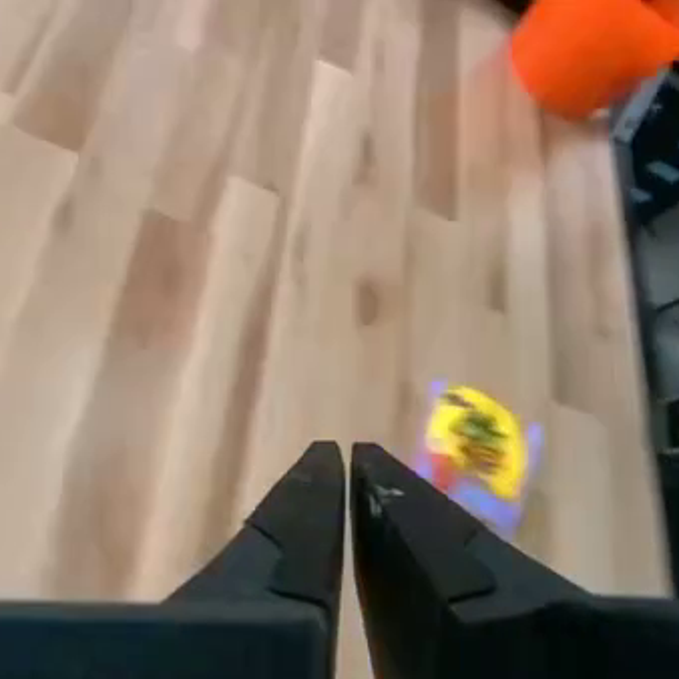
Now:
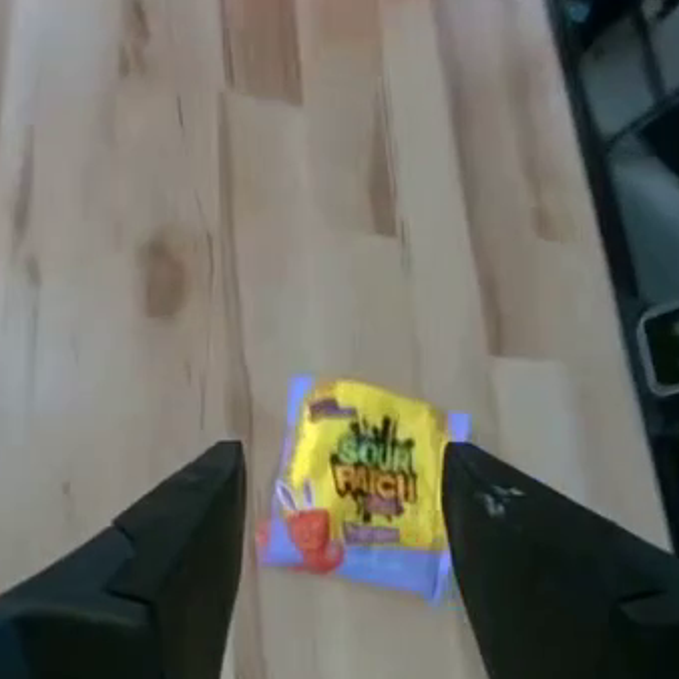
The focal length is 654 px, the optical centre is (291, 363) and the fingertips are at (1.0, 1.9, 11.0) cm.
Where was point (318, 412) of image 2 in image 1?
[450, 400]
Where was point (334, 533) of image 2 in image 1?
[455, 472]
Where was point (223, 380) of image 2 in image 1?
[396, 370]
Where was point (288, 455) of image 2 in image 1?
[430, 421]
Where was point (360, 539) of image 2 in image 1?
[469, 480]
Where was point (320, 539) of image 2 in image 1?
[447, 472]
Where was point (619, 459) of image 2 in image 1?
[634, 489]
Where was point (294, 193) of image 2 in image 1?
[445, 273]
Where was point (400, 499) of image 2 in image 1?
[495, 466]
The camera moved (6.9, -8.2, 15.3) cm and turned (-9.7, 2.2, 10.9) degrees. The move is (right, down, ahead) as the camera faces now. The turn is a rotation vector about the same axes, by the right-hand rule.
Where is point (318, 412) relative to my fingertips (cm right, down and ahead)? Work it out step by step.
In image 1: (450, 400)
Lens distortion: small
Corrected for the turn = (450, 400) rotated by (9.7, -2.2, -10.9) degrees = (419, 261)
Parallax in y = 261 - 412 = -151 px
Pixels from centre = 261 - 363 = -102 px
Depth = (focal length × move down - pixels from centre × move ahead) / parallax = (654 × (-8.2) - (-102) × 15.3) / (-151) = (-5362.8 - (-1560.6)) / (-151) = -3802.2 / (-151) = 25.2 cm
Right of the camera = (x - centre x) × depth / focal length = (318 - 291) × 25.2 / 654 = 1.0 cm
Down from the camera = (y - centre y) × depth / focal length = (412 - 363) × 25.2 / 654 = 1.9 cm
Offset = (right, down, depth) - fingertips = (1.0, 1.9, 25.2) - (1.0, 1.9, 11.0) = (0.0, 0.0, 14.2) cm
Would the fingertips close on that exact spot? no
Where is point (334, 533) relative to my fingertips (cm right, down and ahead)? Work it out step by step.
In image 1: (455, 472)
Lens distortion: small
Corrected for the turn = (455, 472) rotated by (9.7, -2.2, -10.9) degrees = (434, 331)
Parallax in y = 331 - 533 = -202 px
Pixels from centre = 331 - 363 = -32 px
Depth = (focal length × move down - pixels from centre × move ahead) / parallax = (654 × (-8.2) - (-32) × 15.3) / (-202) = (-5362.8 - (-489.6)) / (-202) = -4873.2 / (-202) = 24.1 cm
Right of the camera = (x - centre x) × depth / focal length = (334 - 291) × 24.1 / 654 = 1.6 cm
Down from the camera = (y - centre y) × depth / focal length = (533 - 363) × 24.1 / 654 = 6.3 cm
Offset = (right, down, depth) - fingertips = (1.6, 6.3, 24.1) - (1.0, 1.9, 11.0) = (0.6, 4.4, 13.1) cm
Would the fingertips close on that exact spot? no
